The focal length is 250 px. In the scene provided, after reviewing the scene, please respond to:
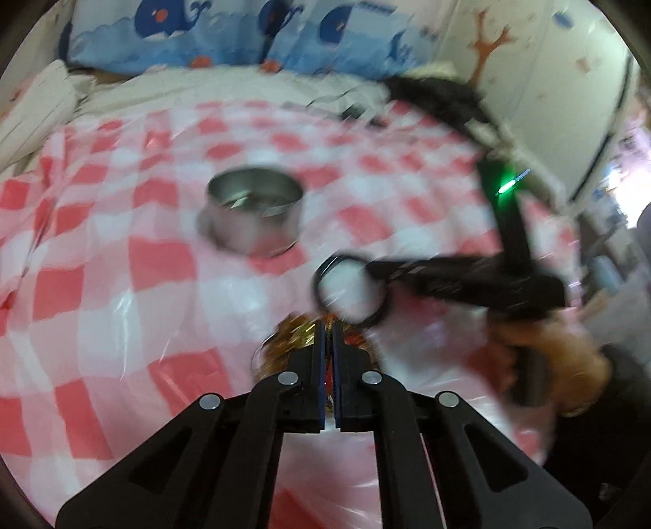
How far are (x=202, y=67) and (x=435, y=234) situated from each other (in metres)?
0.962

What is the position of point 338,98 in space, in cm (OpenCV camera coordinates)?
(4.9, -54.1, 68.4)

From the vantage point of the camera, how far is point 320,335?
0.108 metres

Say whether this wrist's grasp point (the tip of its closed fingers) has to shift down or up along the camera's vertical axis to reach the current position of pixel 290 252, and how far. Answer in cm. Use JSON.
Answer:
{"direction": "up", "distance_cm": 4.7}

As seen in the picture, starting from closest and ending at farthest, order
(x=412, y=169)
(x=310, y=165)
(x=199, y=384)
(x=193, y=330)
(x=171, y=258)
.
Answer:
(x=199, y=384) → (x=193, y=330) → (x=171, y=258) → (x=310, y=165) → (x=412, y=169)

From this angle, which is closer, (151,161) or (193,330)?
(193,330)

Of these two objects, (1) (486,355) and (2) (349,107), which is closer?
(1) (486,355)

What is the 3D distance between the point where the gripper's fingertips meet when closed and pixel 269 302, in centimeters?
7.9

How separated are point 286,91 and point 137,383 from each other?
78.4 centimetres

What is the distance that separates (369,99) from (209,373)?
36.67 inches

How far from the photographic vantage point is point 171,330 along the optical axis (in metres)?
0.144

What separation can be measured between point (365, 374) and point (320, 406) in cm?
1.9

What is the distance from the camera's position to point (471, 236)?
0.315 meters

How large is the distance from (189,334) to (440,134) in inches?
30.93

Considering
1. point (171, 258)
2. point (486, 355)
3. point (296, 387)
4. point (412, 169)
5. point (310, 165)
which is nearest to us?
point (296, 387)

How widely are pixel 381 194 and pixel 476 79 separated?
151.8 centimetres

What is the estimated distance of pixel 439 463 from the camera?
4.8 cm

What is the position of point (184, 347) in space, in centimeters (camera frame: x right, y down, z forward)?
(-9.2, 5.4, 14.2)

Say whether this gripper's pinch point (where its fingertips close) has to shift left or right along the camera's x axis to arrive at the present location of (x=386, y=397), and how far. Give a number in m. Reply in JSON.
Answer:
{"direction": "right", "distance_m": 0.019}

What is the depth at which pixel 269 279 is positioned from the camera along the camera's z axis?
214mm

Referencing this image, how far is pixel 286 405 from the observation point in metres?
0.069

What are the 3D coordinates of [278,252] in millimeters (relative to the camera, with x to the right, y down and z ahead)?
(-44, -13, 242)

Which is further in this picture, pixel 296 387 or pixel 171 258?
pixel 171 258

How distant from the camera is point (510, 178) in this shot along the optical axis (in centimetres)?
12.2

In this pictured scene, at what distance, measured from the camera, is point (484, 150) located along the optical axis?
1.905 feet

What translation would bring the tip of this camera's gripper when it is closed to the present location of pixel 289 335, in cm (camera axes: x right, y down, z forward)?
(-2.2, 1.2, 3.2)

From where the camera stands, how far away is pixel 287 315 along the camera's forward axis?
177 mm
